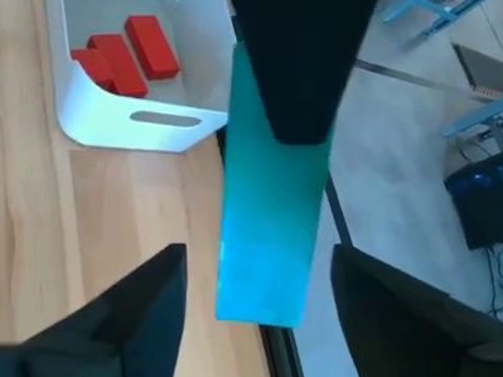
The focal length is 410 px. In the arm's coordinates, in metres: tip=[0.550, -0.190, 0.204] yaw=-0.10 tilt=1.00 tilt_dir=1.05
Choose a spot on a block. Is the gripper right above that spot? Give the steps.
Block: at (143, 27)
Going straight down, the gripper lands at: (256, 271)
Offset right in the image ≈ 0.010 m (measured parallel to the ground, though from here the point appears left of the landing spot)
Offset up in the image ≈ 0.293 m
Image right, in the arm's axes = (cos(yaw), sin(yaw)) = (cos(-0.10), sin(-0.10)) = (0.995, -0.100)
Image up, in the arm's axes = (-sin(yaw), cos(yaw)) = (0.100, 0.995)
Move = offset right × image right + offset up × image up = 0.010 × (0.995, -0.100) + 0.293 × (0.100, 0.995) = (0.039, 0.291) m
Goal = tip + move = (0.550, -0.190) + (0.039, 0.291) = (0.589, 0.101) m
Length of the move = √(0.039² + 0.291²) = 0.294 m
Lined up (within 0.02 m)? 0.294 ≥ 0.02, so no
